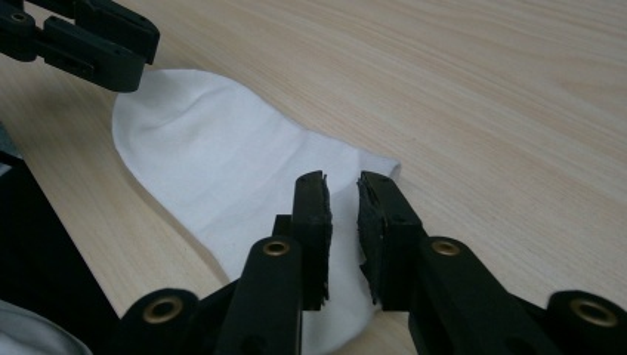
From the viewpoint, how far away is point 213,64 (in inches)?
8.97

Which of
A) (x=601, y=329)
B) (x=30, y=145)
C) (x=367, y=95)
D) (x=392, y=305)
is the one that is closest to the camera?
(x=601, y=329)

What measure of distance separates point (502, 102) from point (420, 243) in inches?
5.66

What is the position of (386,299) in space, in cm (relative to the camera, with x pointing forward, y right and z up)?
(7.3, 1.7, -2.8)

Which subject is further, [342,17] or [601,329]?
[342,17]

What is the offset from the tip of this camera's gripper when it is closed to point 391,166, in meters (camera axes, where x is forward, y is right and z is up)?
(0.037, 0.028, 0.012)

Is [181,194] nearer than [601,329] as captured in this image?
No

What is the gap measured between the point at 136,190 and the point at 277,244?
14.5cm

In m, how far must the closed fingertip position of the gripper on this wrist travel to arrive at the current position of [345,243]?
0.017

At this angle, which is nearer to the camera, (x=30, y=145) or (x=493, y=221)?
(x=493, y=221)

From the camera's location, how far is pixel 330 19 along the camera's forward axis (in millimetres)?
233

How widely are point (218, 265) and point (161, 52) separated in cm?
17.9

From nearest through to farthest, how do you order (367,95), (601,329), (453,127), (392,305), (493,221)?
1. (601,329)
2. (392,305)
3. (493,221)
4. (453,127)
5. (367,95)

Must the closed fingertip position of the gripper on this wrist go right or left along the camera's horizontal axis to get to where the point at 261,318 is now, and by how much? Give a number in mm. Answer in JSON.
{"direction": "left", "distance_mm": 17}

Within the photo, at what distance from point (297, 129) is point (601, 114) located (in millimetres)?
157

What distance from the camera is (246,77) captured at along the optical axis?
21.6 cm

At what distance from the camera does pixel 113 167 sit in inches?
7.65

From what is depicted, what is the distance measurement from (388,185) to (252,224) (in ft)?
0.267

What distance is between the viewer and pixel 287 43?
0.743ft

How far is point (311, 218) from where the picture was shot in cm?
7.6

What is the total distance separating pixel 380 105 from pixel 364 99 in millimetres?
11

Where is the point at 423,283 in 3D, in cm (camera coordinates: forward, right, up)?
(6.4, 2.2, -2.1)

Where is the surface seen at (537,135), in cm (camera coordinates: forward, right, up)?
(16.2, 11.4, 2.1)

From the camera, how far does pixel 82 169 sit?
0.197 metres

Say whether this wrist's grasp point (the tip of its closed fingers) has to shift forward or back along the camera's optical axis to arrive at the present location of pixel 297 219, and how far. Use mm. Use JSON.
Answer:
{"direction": "back", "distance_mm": 36}

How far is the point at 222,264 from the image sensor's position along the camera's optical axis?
0.469ft

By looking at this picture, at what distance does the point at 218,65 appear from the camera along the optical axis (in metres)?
0.227
